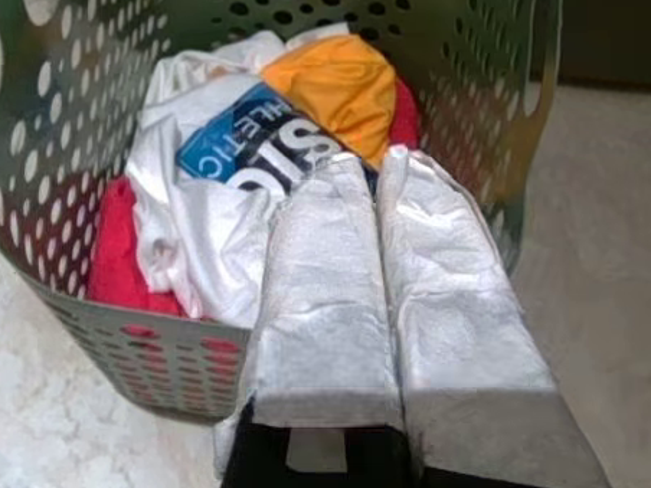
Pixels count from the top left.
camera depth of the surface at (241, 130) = 697 millimeters
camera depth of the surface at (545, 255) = 814 millimeters
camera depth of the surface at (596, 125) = 876 millimeters
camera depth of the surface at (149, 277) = 633 millimeters
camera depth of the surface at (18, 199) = 502 millimeters
